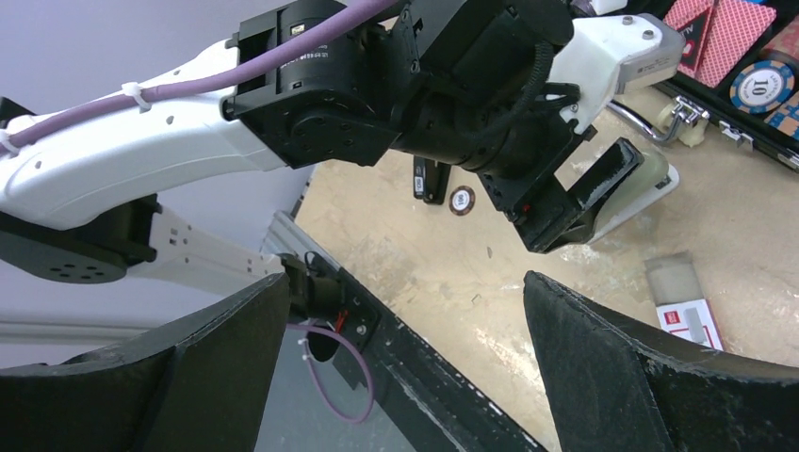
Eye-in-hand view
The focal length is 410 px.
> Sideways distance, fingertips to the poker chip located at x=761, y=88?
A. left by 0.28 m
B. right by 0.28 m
B
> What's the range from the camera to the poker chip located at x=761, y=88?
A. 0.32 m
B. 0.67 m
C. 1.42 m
A
